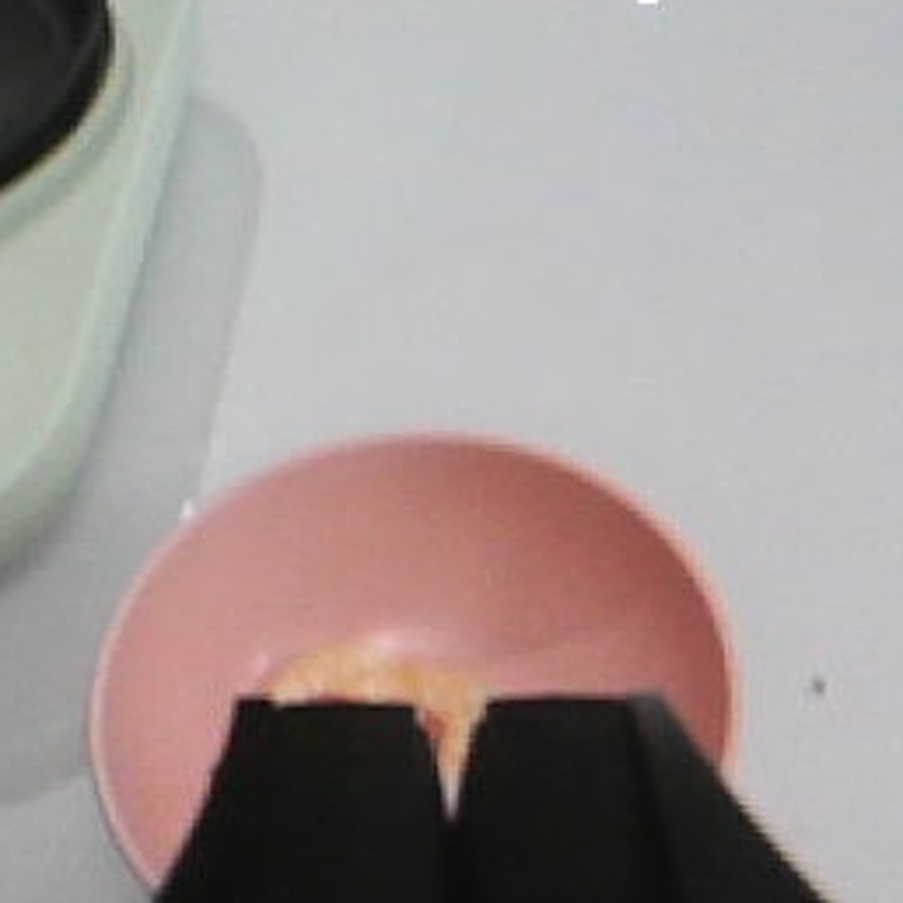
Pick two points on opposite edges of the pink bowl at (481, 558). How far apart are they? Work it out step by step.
Real size ≈ 13.1 cm
Edge pixels: (93, 696), (689, 569)
Apparent size = √((689 - 93)² + (696 - 569)²) = 609 px
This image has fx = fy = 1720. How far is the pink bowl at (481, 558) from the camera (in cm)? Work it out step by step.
Depth = focal length · real size / apparent size = 1720 · 13.1 / 609 = 37.0 cm
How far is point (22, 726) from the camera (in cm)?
42.4
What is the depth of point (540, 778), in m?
0.10
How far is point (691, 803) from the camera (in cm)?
9.6
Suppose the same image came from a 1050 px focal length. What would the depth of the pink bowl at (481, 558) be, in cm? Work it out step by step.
Depth = focal length · real size / apparent size = 1050 · 13.1 / 609 = 22.6 cm
